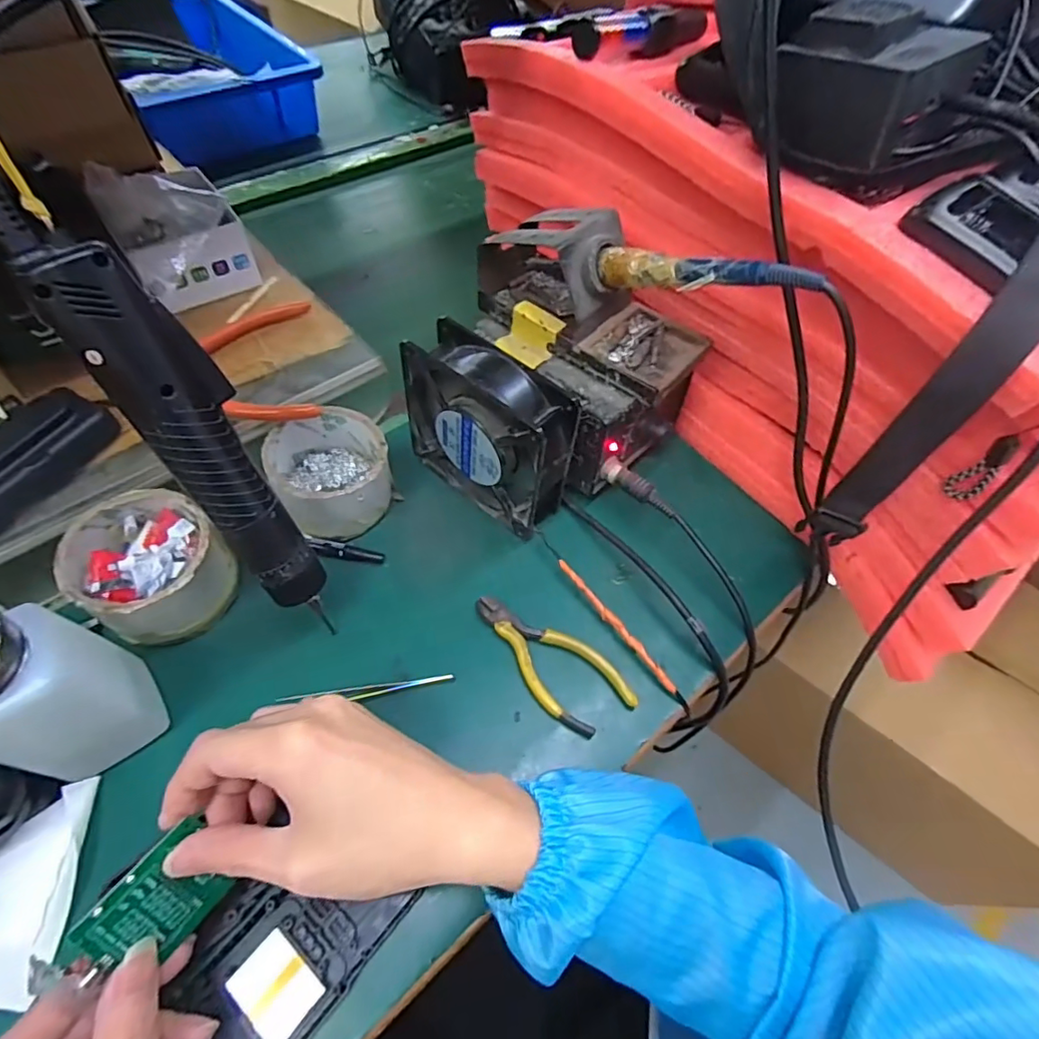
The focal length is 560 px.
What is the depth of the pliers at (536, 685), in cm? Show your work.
Opposite edges: (477, 612), (595, 731)
Actual size across the line of sight: about 11.0 cm
Size in pixels = sqrt((595 - 477)^2 + (731 - 612)^2) = 168 px
Distance from the camera = focal length * actual size / size in pixels = 560 * 11.0 / 168 = 36.7 cm
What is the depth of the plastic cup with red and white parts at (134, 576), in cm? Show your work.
Opposite edges: (52, 566), (238, 566)
Actual size across the line of sight: about 11.6 cm
Size in pixels = 238 - 52 = 186 px
Distance from the camera = focal length * actual size / size in pixels = 560 * 11.6 / 186 = 34.9 cm
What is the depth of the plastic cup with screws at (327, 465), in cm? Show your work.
Opposite edges: (329, 406), (329, 539)
Actual size across the line of sight: about 9.7 cm
Size in pixels = 539 - 406 = 133 px
Distance from the camera = focal length * actual size / size in pixels = 560 * 9.7 / 133 = 40.8 cm
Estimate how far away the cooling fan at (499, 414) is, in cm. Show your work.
Opposite edges: (400, 355), (567, 476)
Actual size across the line of sight: about 14.5 cm
Size in pixels = sqrt((567 - 400)^2 + (476 - 355)^2) = 206 px
Distance from the camera = focal length * actual size / size in pixels = 560 * 14.5 / 206 = 39.4 cm
